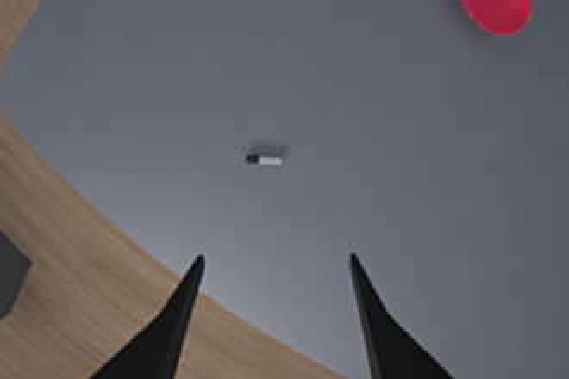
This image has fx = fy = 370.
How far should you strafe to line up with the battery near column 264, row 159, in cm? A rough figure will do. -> The side-to-side move that centers the gripper on the battery near column 264, row 159 is 3 centimetres left.
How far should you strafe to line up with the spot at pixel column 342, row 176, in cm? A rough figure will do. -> The side-to-side move that centers the gripper on the spot at pixel column 342, row 176 is 7 centimetres right.
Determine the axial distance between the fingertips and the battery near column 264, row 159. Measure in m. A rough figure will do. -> The forward distance from the fingertips along the gripper's axis to the battery near column 264, row 159 is 0.28 metres.
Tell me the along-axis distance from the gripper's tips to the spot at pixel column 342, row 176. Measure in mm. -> Depth-wise, along the approach, the spot at pixel column 342, row 176 lies in front of the fingers by 289 millimetres.
